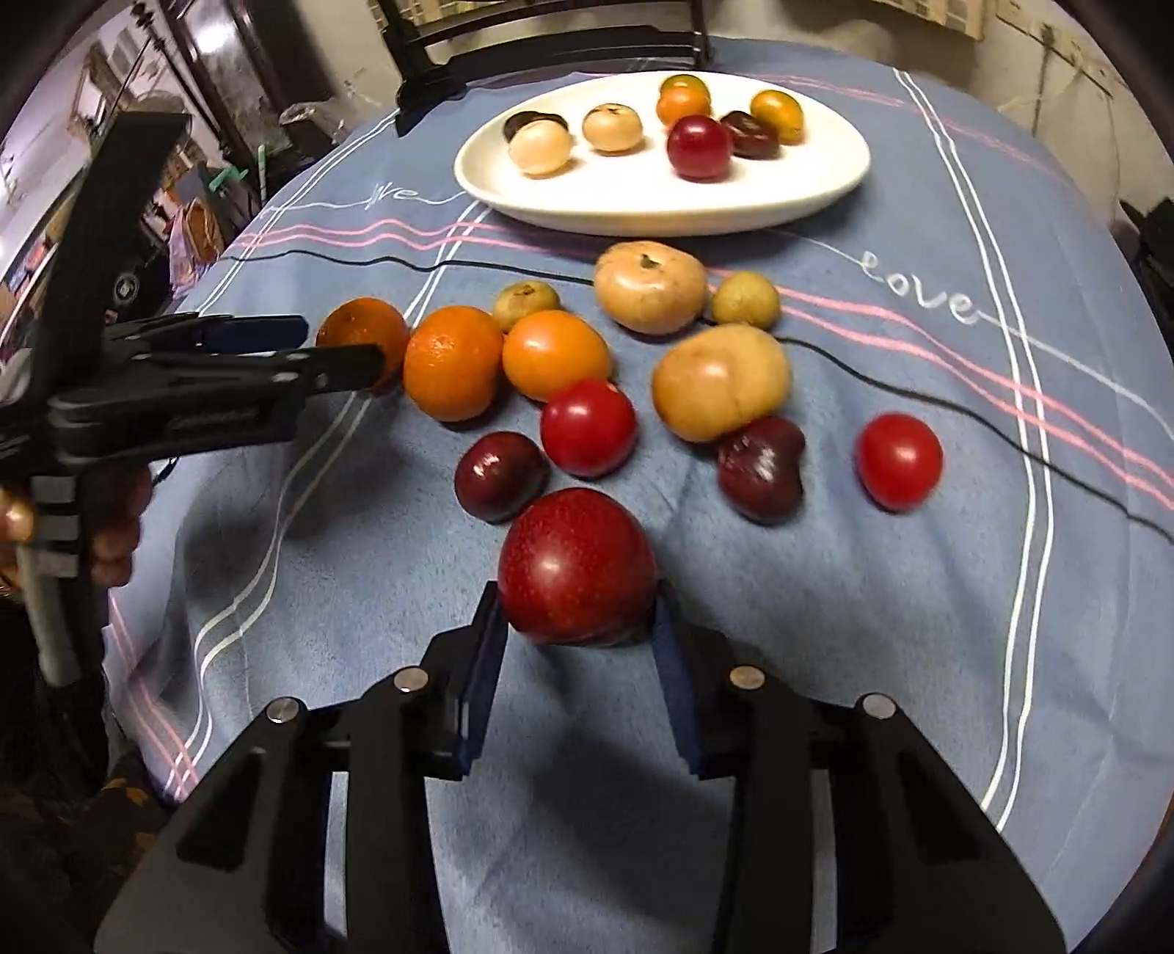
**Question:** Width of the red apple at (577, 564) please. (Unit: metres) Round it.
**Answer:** Around 0.04 metres, I'd say.

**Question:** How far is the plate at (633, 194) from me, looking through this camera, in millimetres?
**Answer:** 214 millimetres from the camera.

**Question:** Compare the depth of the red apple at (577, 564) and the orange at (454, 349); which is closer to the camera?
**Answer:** The red apple is nearer.

